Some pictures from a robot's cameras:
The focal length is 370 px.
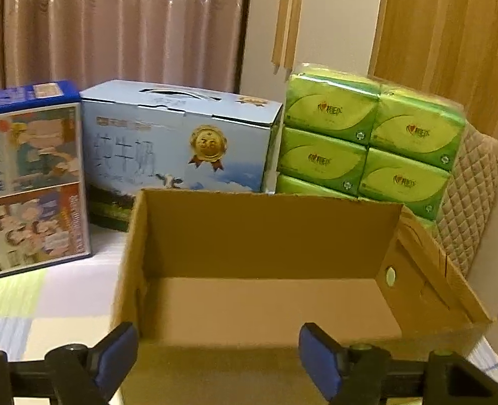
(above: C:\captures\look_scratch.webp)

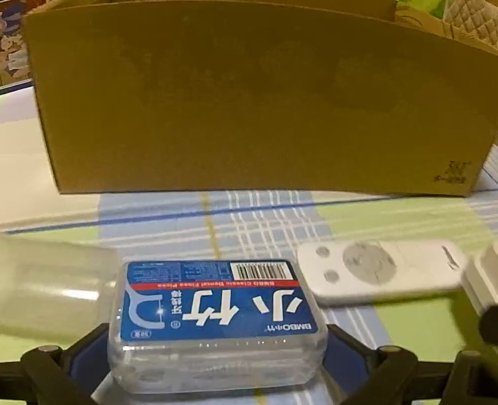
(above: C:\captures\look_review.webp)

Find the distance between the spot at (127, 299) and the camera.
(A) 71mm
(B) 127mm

B

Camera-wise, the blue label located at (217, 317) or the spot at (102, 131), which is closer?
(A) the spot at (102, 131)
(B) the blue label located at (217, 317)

B

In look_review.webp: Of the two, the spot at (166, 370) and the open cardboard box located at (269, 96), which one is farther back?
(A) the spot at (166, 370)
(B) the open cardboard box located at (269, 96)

B

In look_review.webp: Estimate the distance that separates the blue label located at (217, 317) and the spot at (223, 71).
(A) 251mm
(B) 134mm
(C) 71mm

B

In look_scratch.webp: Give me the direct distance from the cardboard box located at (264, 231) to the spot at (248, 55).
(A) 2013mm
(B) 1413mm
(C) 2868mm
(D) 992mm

D

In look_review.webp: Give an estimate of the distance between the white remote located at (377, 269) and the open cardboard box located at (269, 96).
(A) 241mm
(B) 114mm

B

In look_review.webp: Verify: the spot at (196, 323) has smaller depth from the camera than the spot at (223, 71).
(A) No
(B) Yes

B

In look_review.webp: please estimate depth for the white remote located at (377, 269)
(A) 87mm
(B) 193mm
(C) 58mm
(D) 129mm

B

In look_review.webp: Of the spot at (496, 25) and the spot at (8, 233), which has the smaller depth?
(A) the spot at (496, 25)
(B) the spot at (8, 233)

B

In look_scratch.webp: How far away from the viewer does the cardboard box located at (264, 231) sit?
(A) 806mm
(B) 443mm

B

